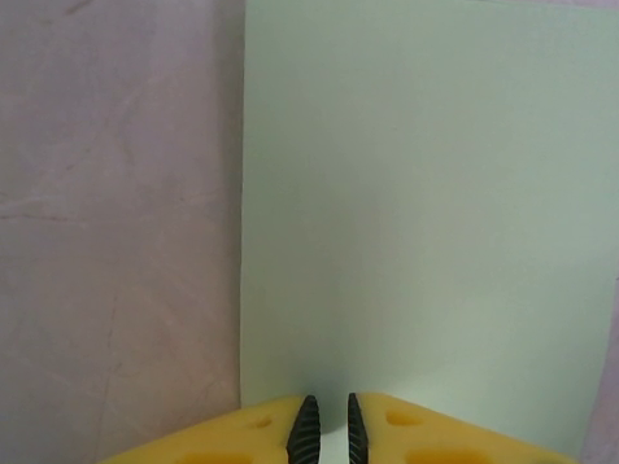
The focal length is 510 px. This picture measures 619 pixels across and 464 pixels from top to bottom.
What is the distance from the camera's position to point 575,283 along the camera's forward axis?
0.118m

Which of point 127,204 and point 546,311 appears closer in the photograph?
point 127,204

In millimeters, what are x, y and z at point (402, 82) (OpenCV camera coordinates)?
(15, -24, 80)

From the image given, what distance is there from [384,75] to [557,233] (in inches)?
2.27

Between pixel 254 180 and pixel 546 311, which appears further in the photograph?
pixel 546 311

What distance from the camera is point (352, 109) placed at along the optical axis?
7.7cm

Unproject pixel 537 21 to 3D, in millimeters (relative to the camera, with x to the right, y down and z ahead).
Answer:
(41, -38, 89)

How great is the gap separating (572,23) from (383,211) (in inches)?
2.05

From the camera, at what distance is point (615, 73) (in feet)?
0.337

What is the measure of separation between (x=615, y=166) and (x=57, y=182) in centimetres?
11.2

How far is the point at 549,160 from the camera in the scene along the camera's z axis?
10.1 centimetres

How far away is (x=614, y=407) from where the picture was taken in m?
0.145

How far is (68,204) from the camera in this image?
0.064 meters

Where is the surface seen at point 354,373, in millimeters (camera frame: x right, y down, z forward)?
(8, 26, 94)

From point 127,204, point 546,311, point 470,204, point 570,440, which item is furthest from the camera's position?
point 570,440

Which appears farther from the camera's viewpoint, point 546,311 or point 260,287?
point 546,311

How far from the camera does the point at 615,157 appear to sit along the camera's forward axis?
11.1 centimetres

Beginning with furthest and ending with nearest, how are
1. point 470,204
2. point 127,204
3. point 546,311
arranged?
point 546,311 → point 470,204 → point 127,204

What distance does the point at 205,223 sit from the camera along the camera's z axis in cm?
7.2

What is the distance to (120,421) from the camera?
0.248ft

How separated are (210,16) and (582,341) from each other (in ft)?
0.382

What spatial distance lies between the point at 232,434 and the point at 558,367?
0.295 feet
